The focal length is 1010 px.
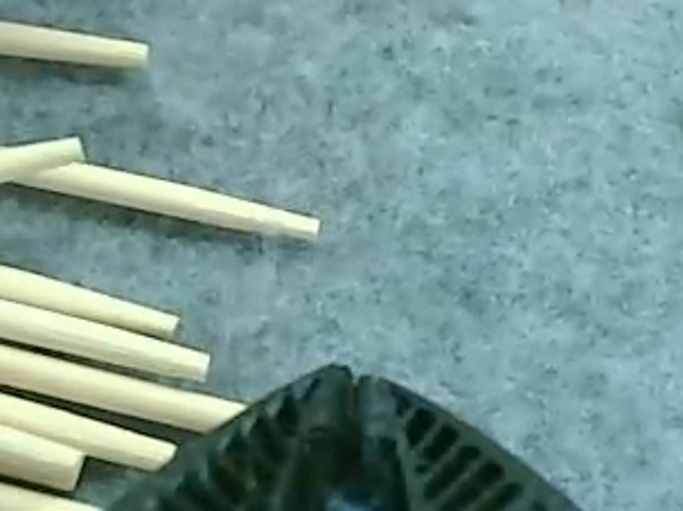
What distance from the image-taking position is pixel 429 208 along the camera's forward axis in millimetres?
184

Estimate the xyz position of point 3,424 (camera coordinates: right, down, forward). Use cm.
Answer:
(-4.9, 2.5, 15.6)

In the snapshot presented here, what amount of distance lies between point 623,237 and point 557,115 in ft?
0.089

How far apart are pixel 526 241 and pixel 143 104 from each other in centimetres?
7.3

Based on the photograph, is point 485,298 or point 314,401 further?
point 485,298

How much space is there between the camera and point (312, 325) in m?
0.173

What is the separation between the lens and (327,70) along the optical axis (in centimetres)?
19.0

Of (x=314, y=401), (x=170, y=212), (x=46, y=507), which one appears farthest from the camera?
(x=170, y=212)

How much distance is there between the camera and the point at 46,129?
176mm

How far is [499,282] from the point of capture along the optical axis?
0.181 m

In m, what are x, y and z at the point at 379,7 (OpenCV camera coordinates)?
(0.007, -0.049, 0.197)

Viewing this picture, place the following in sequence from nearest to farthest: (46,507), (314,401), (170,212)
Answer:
(314,401), (46,507), (170,212)

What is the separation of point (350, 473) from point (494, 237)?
0.073 meters

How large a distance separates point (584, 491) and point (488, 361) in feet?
0.089

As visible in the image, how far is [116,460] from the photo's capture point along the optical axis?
0.158 meters

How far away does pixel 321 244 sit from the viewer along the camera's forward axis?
0.583ft

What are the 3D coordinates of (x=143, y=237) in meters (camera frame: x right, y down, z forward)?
(-0.033, -0.003, 0.173)

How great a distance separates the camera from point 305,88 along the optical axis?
18.8 cm

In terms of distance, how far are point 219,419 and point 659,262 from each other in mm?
86

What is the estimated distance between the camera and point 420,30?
19.7cm

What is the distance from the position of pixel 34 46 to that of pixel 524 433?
10.6 centimetres

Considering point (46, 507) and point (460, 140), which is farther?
point (460, 140)
